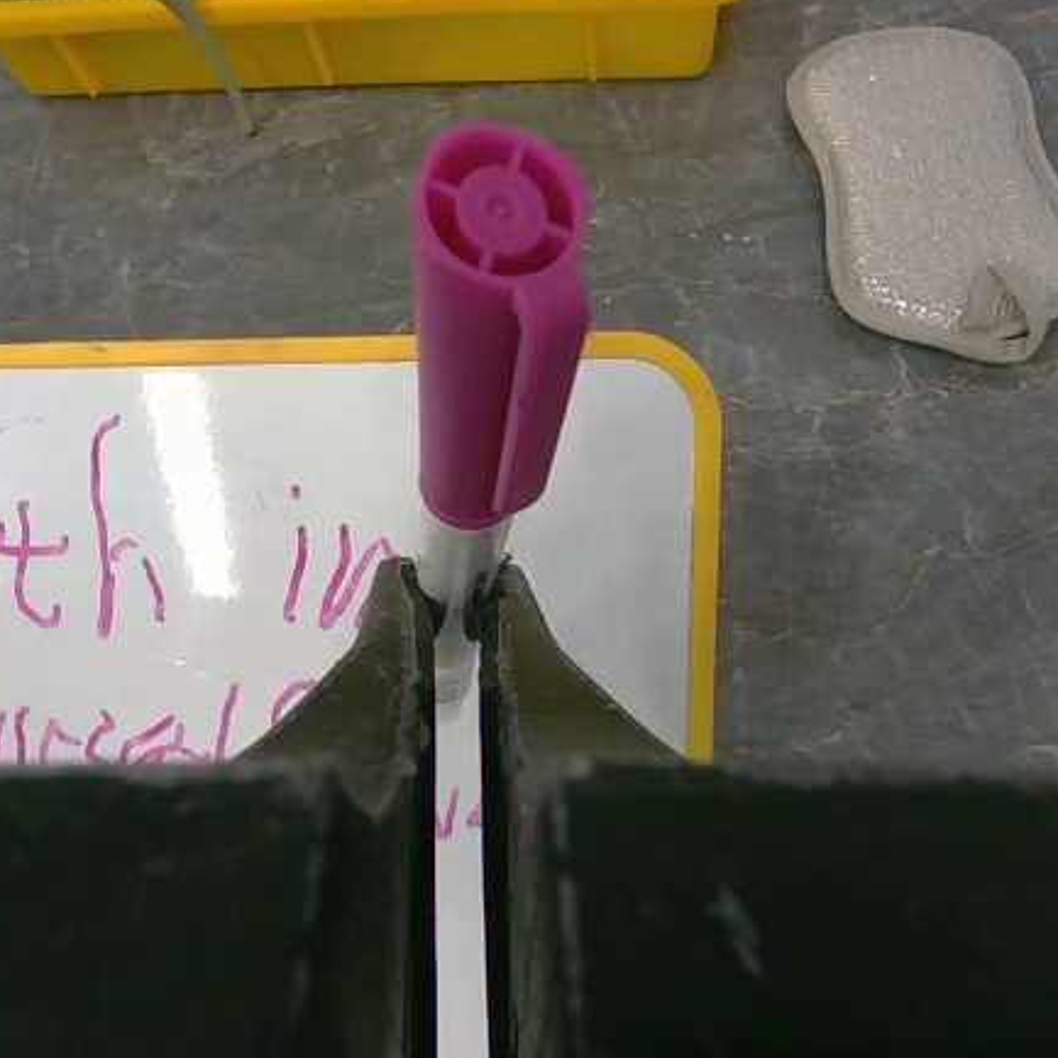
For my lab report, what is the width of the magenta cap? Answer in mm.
13 mm
